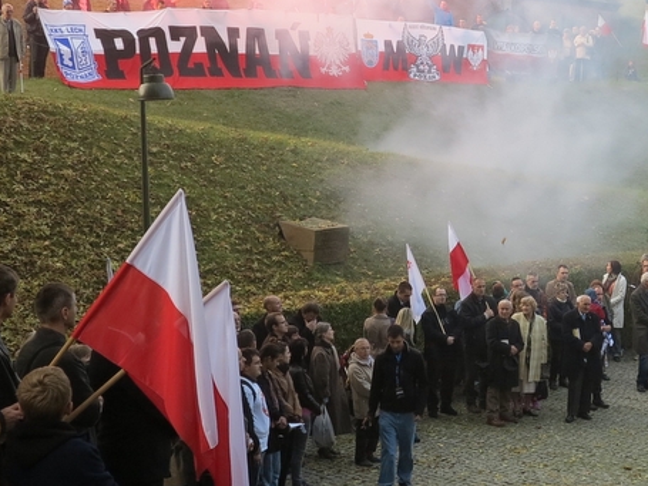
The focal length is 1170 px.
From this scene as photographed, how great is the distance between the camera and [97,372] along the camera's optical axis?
24.5 feet

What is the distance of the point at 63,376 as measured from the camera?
558 centimetres

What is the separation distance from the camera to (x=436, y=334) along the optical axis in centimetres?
1619

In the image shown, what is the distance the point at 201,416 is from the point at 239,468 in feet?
3.29

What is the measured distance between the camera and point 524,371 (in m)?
16.3

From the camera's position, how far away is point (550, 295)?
18.6 meters

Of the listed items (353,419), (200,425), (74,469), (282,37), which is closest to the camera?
(74,469)

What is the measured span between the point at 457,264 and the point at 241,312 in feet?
10.5

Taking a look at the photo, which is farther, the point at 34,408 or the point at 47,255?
the point at 47,255

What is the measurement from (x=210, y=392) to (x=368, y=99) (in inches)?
1117

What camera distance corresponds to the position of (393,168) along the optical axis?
2874 cm

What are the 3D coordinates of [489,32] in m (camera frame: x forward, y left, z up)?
(39.30, -5.52, 7.04)

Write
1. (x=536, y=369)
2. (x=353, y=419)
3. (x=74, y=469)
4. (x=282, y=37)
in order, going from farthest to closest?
(x=282, y=37) → (x=536, y=369) → (x=353, y=419) → (x=74, y=469)

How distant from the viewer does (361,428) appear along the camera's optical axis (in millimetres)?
13463

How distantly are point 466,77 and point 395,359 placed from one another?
27415 mm

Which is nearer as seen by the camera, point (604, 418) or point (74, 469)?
point (74, 469)

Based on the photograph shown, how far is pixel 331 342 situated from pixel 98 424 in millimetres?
6018

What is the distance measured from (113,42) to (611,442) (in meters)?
16.7

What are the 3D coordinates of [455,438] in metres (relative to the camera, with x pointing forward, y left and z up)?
(15.11, -1.70, -2.53)

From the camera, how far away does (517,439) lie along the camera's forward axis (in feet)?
49.8

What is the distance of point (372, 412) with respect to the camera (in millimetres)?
12524

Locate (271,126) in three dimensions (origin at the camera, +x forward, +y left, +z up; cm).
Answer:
(3071, 137, 304)

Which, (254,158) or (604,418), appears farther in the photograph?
(254,158)
